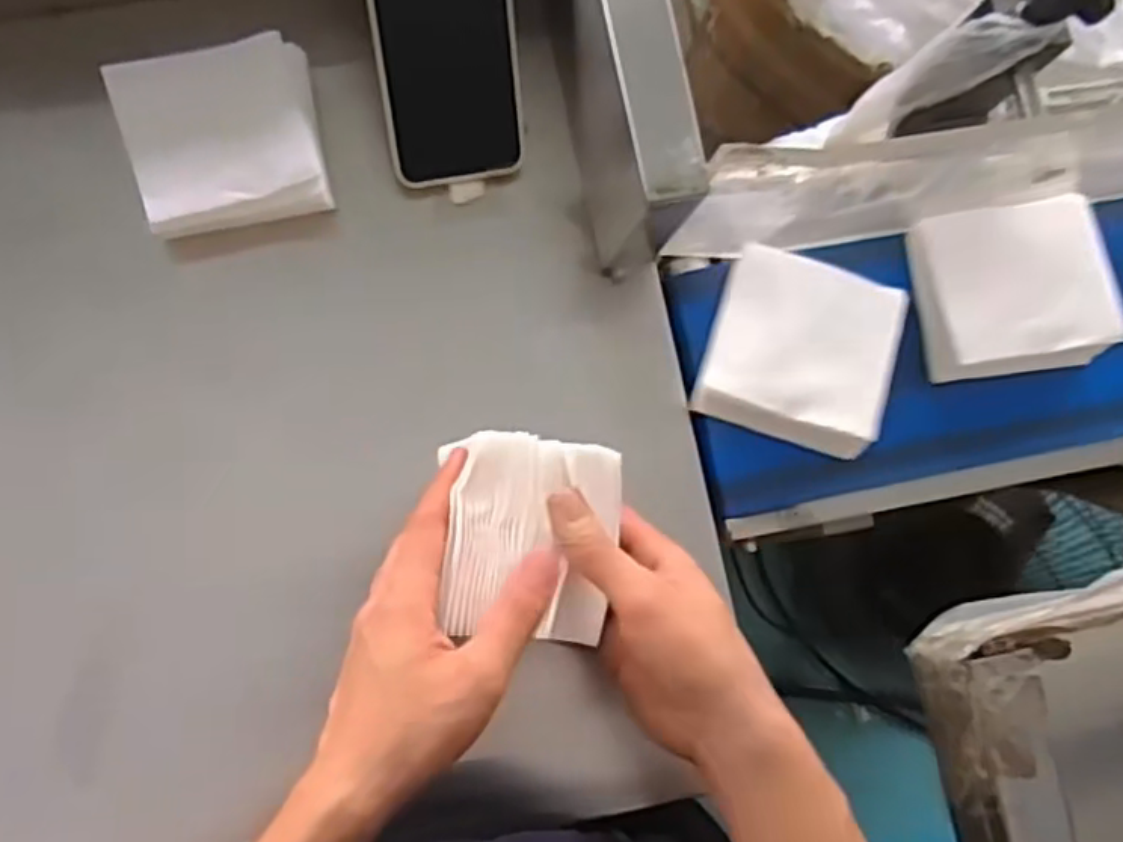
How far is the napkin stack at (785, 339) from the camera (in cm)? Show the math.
Endpoints: (711, 328), (891, 383)
Real size ≈ 10.6 cm
Size in pixels = sqrt((891 - 711)^2 + (383 - 328)^2) = 188 px
Focal length ≈ 900 px
Distance from the camera = focal length * real size / size in pixels = 900 * 10.6 / 188 = 50.7 cm
